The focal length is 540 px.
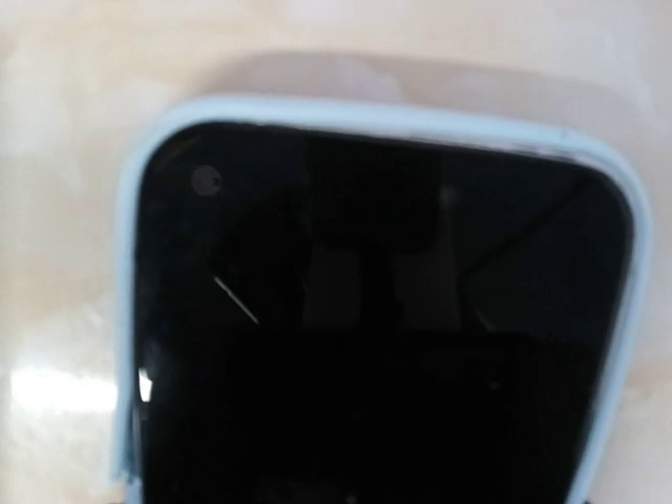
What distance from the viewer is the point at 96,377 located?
0.292 feet

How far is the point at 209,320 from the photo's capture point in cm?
8.2

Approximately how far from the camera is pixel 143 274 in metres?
0.082

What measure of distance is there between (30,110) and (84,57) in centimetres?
1.3

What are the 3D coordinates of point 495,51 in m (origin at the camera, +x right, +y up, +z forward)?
(0.025, 0.030, 0.077)

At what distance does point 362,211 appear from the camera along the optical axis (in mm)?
78

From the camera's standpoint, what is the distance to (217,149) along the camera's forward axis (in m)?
0.078

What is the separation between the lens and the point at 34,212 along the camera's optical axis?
0.082 m

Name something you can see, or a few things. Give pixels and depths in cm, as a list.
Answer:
- phone case (124, 316): 8.5 cm

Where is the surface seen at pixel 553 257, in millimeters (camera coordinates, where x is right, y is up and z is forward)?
(35, -1, 80)

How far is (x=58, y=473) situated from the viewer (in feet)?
0.307

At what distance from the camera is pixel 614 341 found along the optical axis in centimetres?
8.5

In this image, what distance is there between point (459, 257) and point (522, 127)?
0.073 ft

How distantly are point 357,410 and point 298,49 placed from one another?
55mm

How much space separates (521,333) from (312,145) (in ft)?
0.142
